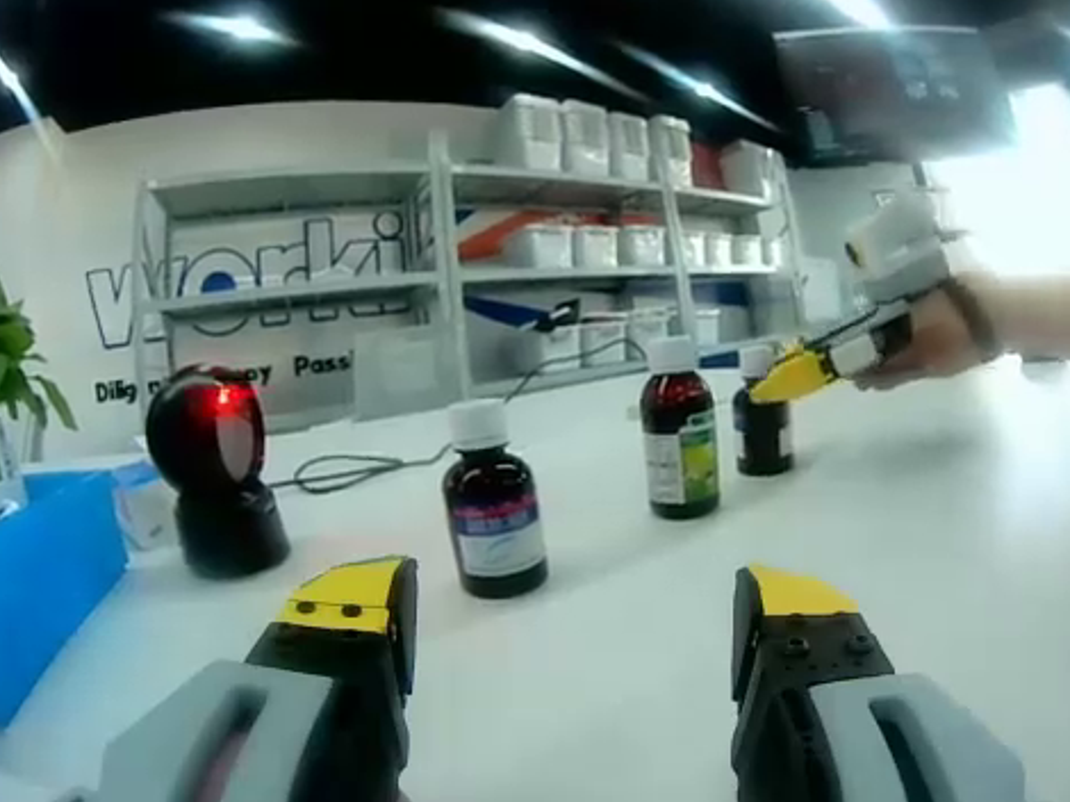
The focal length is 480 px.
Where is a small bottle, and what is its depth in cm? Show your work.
Location: (490, 495)
Endpoints: (447, 506), (533, 491)
Apparent span = sqrt((533 - 447)^2 + (506 - 491)^2) = 87 px
Actual span ≈ 4.2 cm
Distance = focal length * actual span / apparent span = 480 * 4.2 / 87 = 23.2 cm
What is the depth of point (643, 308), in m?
3.062
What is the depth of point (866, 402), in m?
0.558
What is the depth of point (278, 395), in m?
2.221
